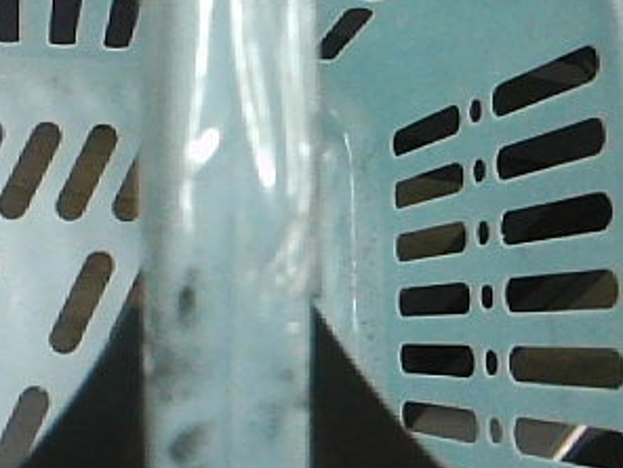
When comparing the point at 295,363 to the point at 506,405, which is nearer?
the point at 295,363

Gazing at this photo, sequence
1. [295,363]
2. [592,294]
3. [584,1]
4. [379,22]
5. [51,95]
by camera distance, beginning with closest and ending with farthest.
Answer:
[295,363], [584,1], [592,294], [379,22], [51,95]

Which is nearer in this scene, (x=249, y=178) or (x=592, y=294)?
(x=249, y=178)

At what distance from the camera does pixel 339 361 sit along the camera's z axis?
9.7 centimetres

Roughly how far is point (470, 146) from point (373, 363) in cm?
8.1

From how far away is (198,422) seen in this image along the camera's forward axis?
79 mm

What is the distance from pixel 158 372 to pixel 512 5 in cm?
19.2

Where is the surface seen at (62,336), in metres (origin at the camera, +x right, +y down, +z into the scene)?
(-0.077, 0.032, 0.322)

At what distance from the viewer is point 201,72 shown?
0.083 metres

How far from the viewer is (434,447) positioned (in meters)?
0.300

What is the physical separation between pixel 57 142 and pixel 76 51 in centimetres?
3.1

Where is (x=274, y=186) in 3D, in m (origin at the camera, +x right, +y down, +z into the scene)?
(-0.003, -0.004, 0.083)

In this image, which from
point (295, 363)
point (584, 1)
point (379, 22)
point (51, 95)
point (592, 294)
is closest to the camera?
point (295, 363)

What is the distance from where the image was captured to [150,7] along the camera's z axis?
86 millimetres

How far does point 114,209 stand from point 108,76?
0.043 metres

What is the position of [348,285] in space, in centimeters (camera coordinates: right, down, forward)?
(1.2, 1.6, 33.8)

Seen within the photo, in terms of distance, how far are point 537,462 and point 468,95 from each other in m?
0.095

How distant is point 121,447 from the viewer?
3.33 inches

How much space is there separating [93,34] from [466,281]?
0.129 meters

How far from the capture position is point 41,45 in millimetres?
307

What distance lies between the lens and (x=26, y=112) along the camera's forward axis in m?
0.324

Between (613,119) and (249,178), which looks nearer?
(249,178)

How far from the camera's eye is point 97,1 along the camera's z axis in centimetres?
27.4
